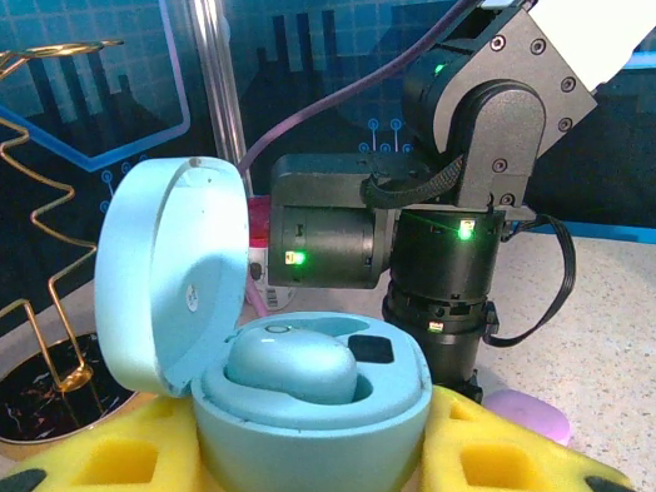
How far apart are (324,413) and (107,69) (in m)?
0.704

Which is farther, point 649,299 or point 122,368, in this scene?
point 649,299

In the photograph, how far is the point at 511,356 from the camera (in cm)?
45.4

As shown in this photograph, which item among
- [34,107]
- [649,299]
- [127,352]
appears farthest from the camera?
[34,107]

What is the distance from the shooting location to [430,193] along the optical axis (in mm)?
227

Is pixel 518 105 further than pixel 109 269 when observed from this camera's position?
Yes

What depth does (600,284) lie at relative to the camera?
54.4 centimetres

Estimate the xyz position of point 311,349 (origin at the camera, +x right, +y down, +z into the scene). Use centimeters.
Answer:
(-0.3, 1.6, 7.7)

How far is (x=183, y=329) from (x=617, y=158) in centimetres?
69.2

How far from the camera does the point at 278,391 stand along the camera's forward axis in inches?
3.00

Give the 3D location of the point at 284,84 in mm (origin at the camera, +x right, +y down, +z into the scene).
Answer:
(-72, -266, 799)

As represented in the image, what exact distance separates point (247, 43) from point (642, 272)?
2.131 ft

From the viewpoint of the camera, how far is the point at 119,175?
692mm

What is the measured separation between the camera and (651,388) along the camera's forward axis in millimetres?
405

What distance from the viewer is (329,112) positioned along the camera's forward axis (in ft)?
2.587

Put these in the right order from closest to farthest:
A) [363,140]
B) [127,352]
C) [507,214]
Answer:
[127,352], [507,214], [363,140]

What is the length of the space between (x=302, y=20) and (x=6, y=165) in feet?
1.510

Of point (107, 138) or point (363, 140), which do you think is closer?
point (107, 138)

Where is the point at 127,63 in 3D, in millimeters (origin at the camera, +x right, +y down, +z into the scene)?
(-286, -260, 676)

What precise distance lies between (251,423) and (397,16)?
27.88 inches

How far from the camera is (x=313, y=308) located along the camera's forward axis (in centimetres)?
55.4

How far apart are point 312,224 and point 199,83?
65.8cm

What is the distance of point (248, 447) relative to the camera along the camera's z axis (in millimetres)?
70
